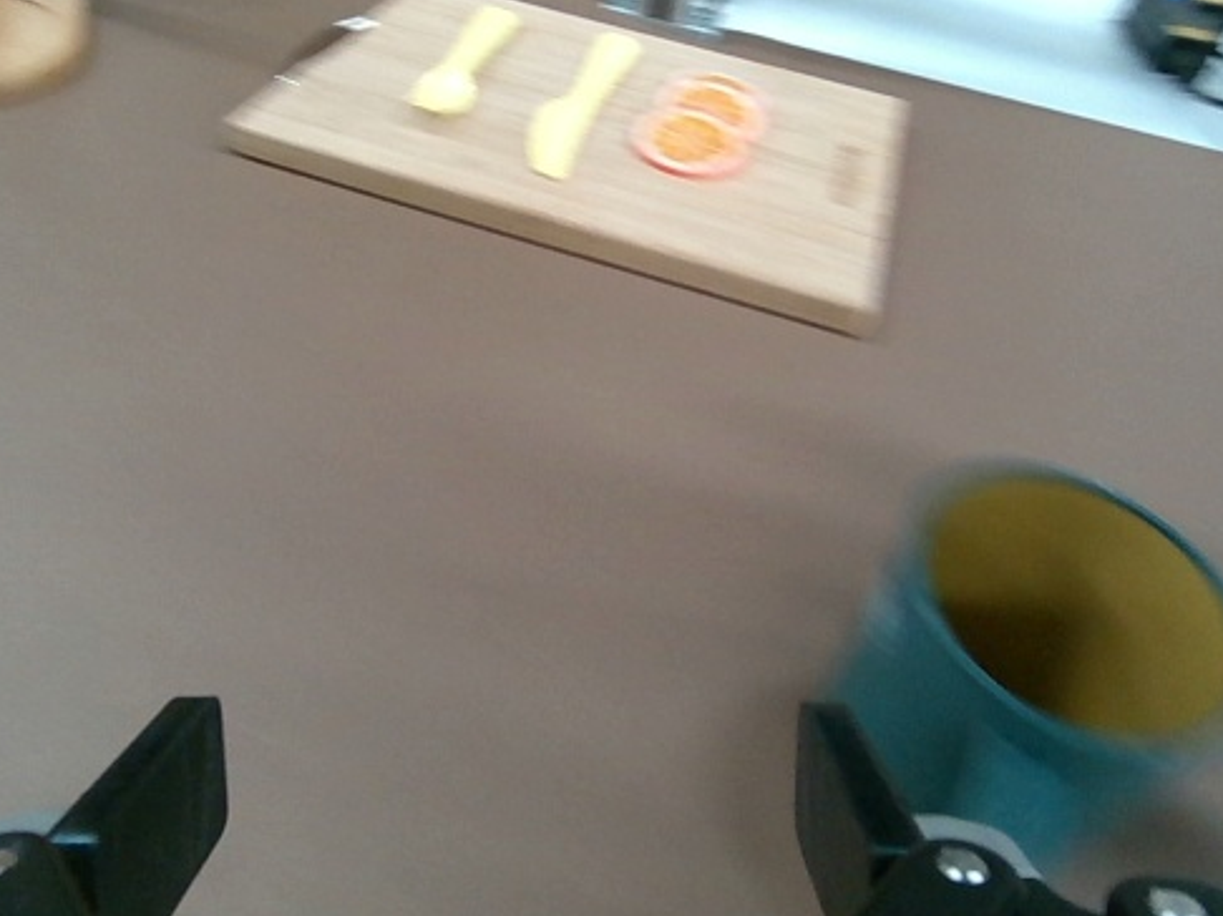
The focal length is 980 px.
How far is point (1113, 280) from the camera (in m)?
0.515
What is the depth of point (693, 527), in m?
0.354
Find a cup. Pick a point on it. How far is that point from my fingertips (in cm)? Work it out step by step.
Where the fingertips would meet: pixel (510, 757), depth ≈ 16.4 cm
Cup: pixel (1093, 693), depth ≈ 25.4 cm
Forward = object depth - fingertip depth = 25.4 - 16.4 = 9.0 cm
Right of the fingertips ≈ 14.7 cm
Down from the fingertips ≈ 1.8 cm
Straight-line distance = sqrt(forward^2 + right^2 + down^2) = sqrt(9.0^2 + 14.7^2 + 1.8^2) = 17.3 cm
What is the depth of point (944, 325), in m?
0.465
